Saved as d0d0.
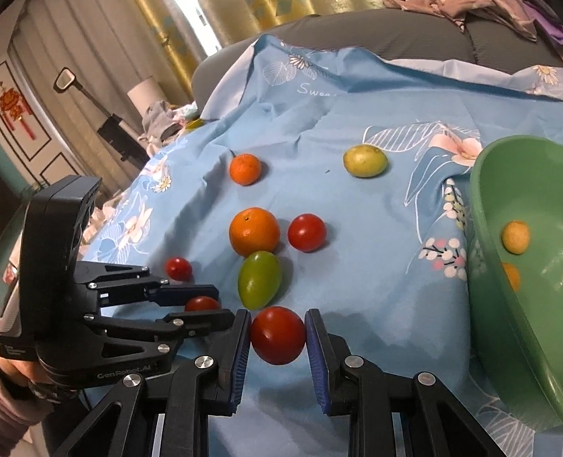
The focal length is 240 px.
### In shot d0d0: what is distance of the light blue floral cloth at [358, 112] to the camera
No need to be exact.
About 36 cm.

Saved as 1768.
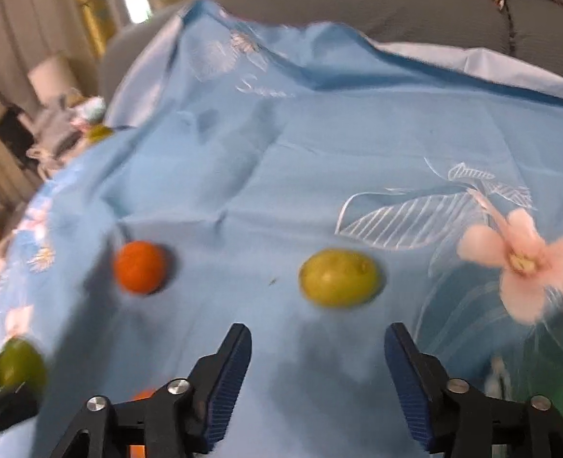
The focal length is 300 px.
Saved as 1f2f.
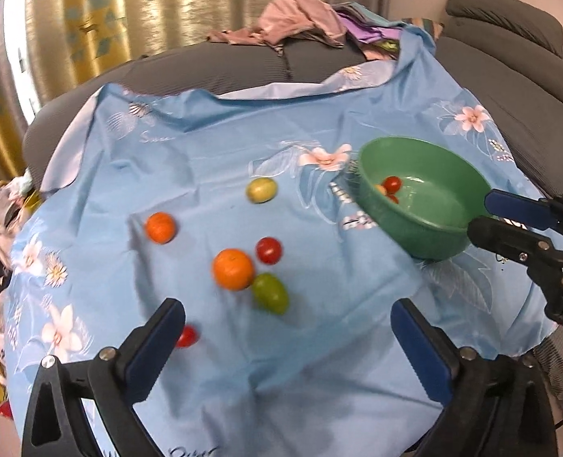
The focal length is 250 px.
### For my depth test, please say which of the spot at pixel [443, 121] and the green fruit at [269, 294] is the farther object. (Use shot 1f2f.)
The spot at pixel [443, 121] sits farther back.

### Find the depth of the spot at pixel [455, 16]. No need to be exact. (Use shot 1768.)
The depth is 29 cm.

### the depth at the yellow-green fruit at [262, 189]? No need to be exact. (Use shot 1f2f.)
34 cm from the camera.

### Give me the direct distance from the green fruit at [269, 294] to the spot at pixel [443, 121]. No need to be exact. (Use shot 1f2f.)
It's about 71 cm.

